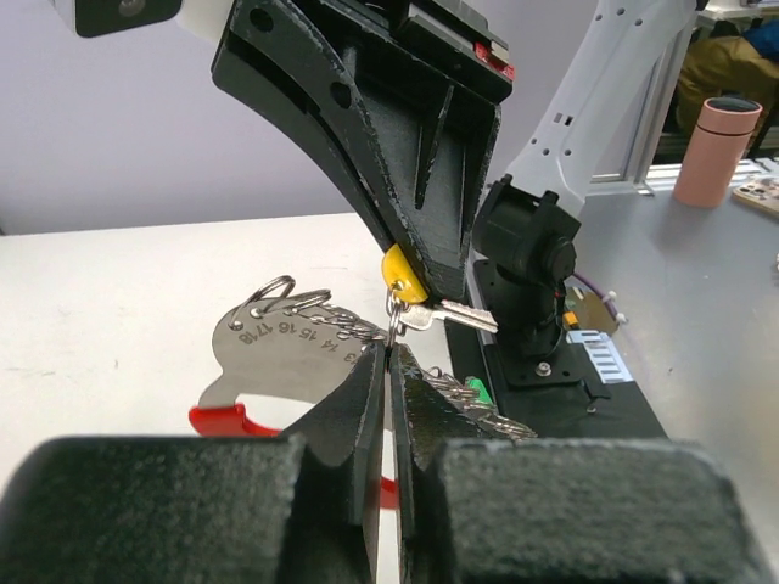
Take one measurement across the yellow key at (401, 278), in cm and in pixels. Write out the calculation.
Physical size ≈ 2.0 cm
Edges: (386, 254), (416, 303)
Size in pixels = √((416 - 386)² + (303 - 254)²) = 57 px
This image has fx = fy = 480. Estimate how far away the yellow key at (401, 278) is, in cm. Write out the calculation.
Distance = focal length × physical size / size in pixels = 480 × 2.0 / 57 = 16.8 cm
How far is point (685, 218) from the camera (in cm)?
65.3
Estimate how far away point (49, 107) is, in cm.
64.4
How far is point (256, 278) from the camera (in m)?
0.59
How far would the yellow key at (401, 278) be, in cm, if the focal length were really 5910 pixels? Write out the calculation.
Distance = focal length × physical size / size in pixels = 5910 × 2.0 / 57 = 207.4 cm
